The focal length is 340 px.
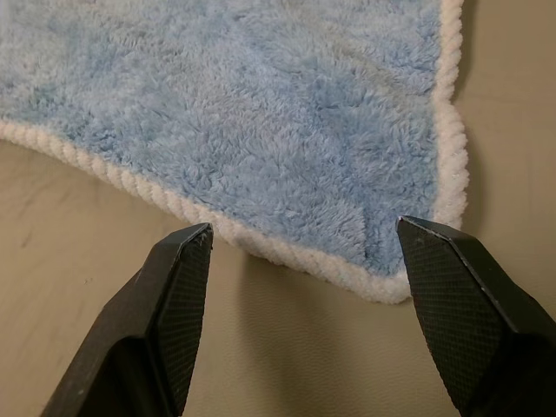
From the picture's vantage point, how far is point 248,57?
0.134m

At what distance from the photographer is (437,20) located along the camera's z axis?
140 millimetres

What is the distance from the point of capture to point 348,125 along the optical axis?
120 millimetres

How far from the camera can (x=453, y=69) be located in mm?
131

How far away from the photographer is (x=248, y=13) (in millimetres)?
141

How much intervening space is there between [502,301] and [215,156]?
0.302 feet

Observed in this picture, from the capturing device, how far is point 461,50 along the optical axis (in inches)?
5.87

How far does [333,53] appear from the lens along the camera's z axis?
129mm

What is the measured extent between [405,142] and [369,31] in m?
0.055

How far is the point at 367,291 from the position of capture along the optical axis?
0.106m

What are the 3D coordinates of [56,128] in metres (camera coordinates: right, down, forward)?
(-0.084, -0.031, 0.132)

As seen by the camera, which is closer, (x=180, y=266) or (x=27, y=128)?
(x=180, y=266)

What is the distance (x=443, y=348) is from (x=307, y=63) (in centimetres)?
10.4

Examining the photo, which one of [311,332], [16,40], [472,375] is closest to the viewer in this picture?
[472,375]

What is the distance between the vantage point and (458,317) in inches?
2.77

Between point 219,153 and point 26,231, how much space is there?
84 millimetres

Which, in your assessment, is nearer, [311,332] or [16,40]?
[311,332]

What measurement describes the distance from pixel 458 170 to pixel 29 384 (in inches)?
6.15

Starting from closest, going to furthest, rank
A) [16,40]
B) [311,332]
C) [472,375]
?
1. [472,375]
2. [311,332]
3. [16,40]

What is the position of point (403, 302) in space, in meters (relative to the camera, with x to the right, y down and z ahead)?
(0.041, 0.030, 0.106)

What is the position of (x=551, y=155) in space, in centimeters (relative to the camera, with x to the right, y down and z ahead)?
(10.2, -1.9, 12.4)

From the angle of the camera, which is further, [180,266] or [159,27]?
[159,27]

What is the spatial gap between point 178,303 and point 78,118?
0.100 meters
